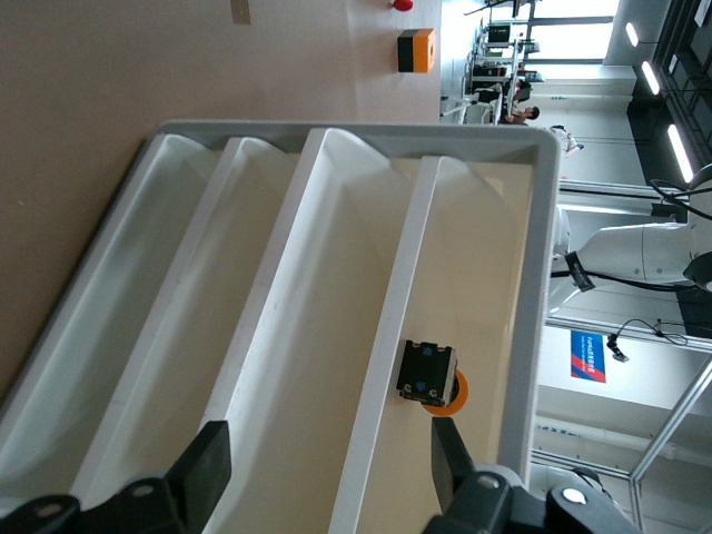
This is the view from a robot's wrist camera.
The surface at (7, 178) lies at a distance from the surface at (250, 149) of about one hundred thirty-seven millimetres.
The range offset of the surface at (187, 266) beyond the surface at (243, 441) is thirty-four millimetres.
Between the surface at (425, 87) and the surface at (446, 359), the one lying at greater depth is the surface at (425, 87).
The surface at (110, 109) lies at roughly two hundred ninety-one millimetres from the camera.
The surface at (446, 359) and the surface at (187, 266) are one hundred sixty-eight millimetres apart.
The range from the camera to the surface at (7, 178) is two hundred thirty-seven millimetres.
